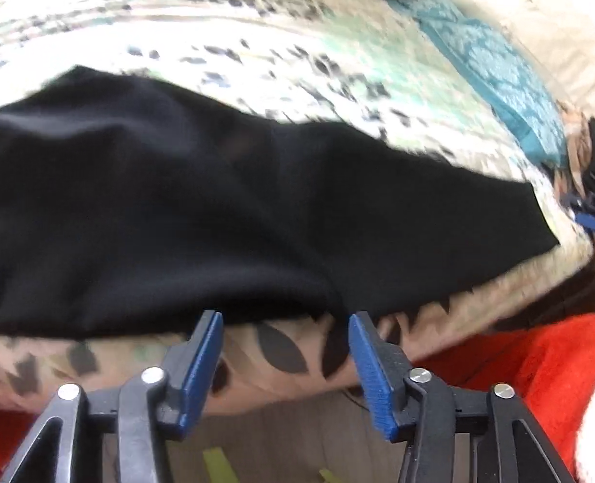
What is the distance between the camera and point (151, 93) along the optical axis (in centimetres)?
22.1

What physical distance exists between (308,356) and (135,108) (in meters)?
0.25

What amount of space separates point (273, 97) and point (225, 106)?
0.272ft

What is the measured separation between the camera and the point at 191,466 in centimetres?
46.3

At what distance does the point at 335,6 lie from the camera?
0.62 meters

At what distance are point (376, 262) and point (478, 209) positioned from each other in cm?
20.8

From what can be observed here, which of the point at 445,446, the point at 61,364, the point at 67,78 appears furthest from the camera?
the point at 67,78

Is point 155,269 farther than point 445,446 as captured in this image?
Yes

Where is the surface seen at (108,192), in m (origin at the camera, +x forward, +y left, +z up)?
(0.183, 0.136, 0.036)

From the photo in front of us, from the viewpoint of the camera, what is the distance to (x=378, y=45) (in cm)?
54.7

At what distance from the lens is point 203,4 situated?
0.40m

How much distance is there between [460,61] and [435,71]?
0.26 m

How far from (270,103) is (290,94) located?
0.134 feet

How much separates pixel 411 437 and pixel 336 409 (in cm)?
65.9

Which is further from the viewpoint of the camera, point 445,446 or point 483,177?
point 483,177

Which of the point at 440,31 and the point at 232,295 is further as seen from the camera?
the point at 440,31

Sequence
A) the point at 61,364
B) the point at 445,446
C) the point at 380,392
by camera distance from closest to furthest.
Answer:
the point at 445,446 → the point at 380,392 → the point at 61,364

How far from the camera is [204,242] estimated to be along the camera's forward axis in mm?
198

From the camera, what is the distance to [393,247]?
254 mm

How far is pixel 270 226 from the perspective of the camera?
0.22 metres

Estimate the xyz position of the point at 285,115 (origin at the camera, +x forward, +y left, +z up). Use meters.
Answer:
(0.298, 0.011, 0.134)

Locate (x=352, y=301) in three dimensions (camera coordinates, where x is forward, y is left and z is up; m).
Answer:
(0.216, -0.041, -0.045)

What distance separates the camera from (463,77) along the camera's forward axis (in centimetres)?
66.8
